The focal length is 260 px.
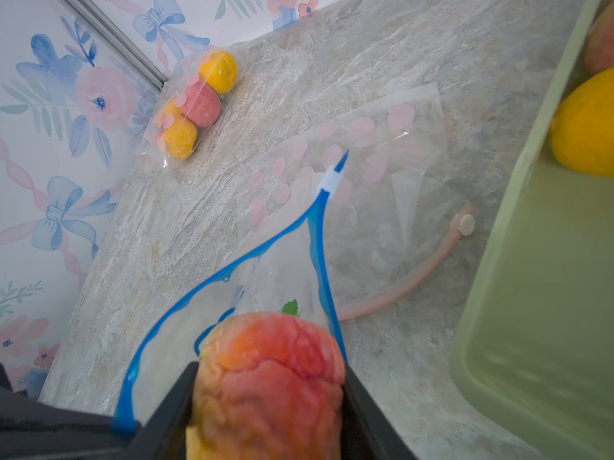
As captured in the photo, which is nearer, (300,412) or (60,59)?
(300,412)

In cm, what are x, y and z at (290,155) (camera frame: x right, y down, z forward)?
(-2.5, -9.1, 34.0)

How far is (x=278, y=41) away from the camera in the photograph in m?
0.448

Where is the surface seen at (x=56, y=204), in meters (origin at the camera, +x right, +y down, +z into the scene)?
(-0.513, -0.050, 0.460)

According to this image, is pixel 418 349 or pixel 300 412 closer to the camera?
pixel 300 412

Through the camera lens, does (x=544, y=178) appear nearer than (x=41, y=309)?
Yes

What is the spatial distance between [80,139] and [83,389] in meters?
0.463

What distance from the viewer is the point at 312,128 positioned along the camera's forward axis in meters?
0.341

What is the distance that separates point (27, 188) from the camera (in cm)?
41.9

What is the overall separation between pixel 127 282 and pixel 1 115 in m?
0.365

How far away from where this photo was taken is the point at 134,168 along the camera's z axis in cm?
52.2

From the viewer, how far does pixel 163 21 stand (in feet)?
1.637

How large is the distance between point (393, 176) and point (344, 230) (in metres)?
0.071

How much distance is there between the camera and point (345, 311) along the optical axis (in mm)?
249

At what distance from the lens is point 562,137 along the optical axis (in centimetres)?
19.7

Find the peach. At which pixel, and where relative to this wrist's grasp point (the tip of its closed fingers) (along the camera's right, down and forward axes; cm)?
(269,374), offset (0.3, -1.4, -2.6)

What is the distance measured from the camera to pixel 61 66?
461mm

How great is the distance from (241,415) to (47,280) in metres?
0.638
